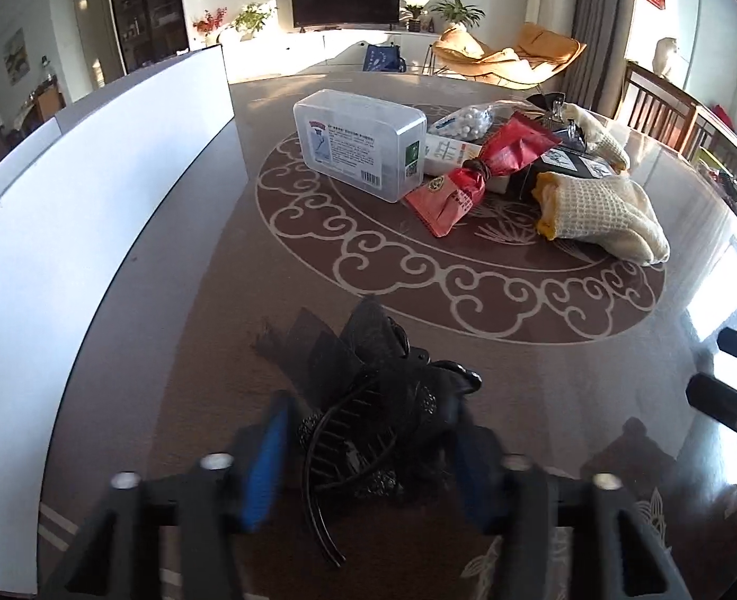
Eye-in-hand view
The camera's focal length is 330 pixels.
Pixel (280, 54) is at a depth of 80.3in.
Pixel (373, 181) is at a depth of 8.0in.
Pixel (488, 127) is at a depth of 9.2in.
